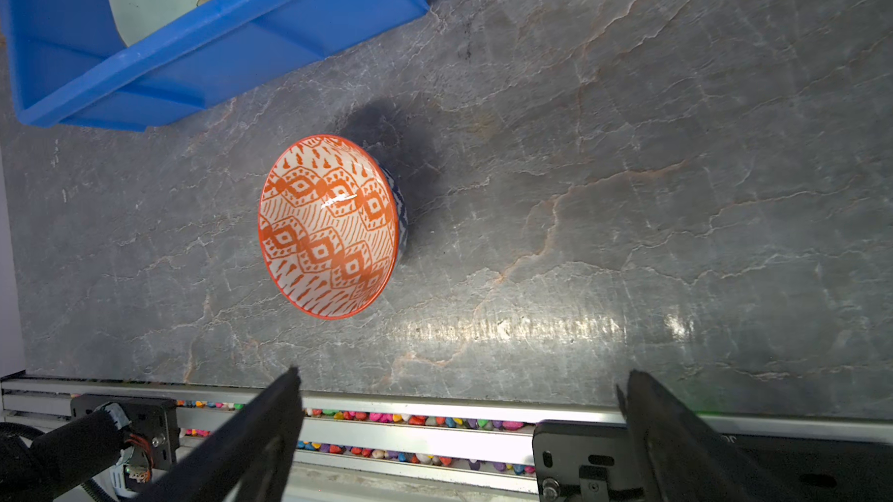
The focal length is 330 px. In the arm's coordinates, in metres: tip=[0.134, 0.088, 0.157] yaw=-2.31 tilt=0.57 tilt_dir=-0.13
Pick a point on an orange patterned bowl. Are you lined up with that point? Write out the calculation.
Orange patterned bowl: at (329, 226)
Going straight down, the gripper lands at: (534, 276)
Error right in the image ≈ -0.166 m
Error up in the image ≈ 0.030 m
Image right, in the arm's axes = (cos(yaw), sin(yaw)) = (cos(-2.31), sin(-2.31)) = (-0.674, -0.739)
Image up, in the arm's axes = (-sin(yaw), cos(yaw)) = (0.739, -0.674)
Move = error right * image right + error up * image up = -0.166 * (-0.674, -0.739) + 0.030 * (0.739, -0.674) = (0.134, 0.102) m
Target = tip + move = (0.134, 0.088) + (0.134, 0.102) = (0.268, 0.190) m
Distance to move = sqrt(0.134^2 + 0.102^2) = 0.168 m
Lined up (within 0.02 m)? 0.168 >= 0.02, so no
